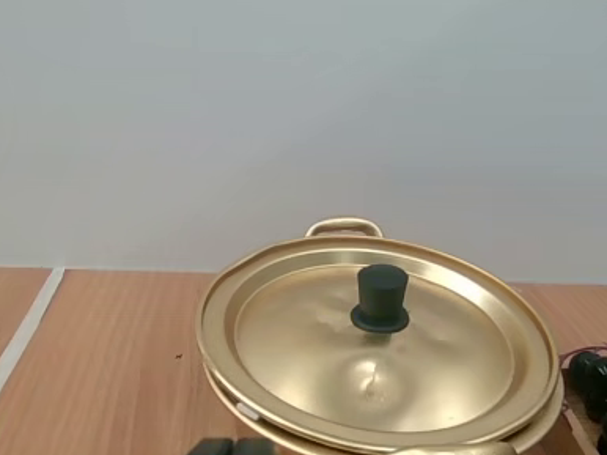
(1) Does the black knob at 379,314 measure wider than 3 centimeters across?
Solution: no
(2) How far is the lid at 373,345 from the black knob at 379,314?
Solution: 1.5 centimeters
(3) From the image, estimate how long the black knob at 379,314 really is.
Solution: 3.1 centimeters
